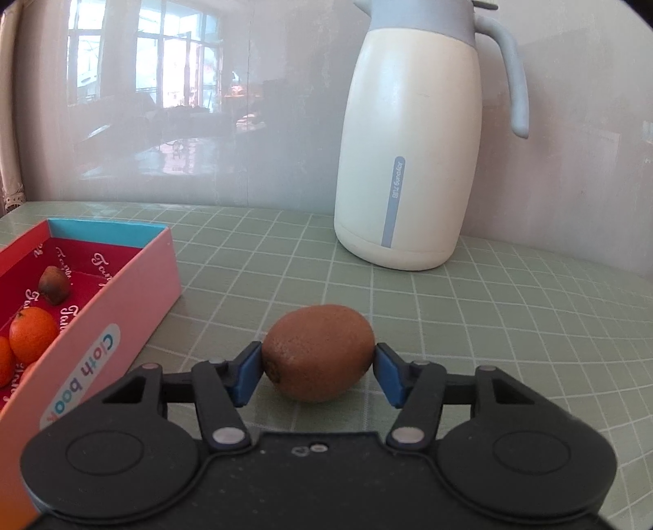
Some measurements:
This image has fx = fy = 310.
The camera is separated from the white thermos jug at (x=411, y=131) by 20.5 cm.
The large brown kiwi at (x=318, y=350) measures 4.7 cm across.
